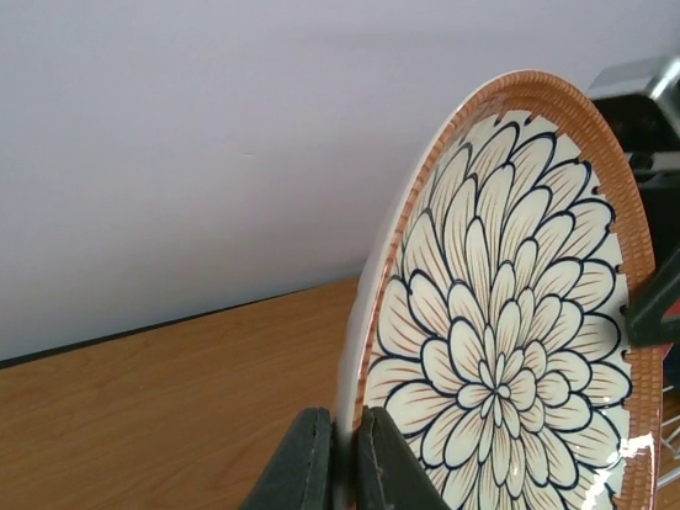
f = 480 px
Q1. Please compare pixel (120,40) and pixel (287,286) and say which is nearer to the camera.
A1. Pixel (120,40) is closest.

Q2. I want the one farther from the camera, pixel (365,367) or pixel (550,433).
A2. I think pixel (550,433).

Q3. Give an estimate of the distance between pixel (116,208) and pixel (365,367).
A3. About 0.451 m.

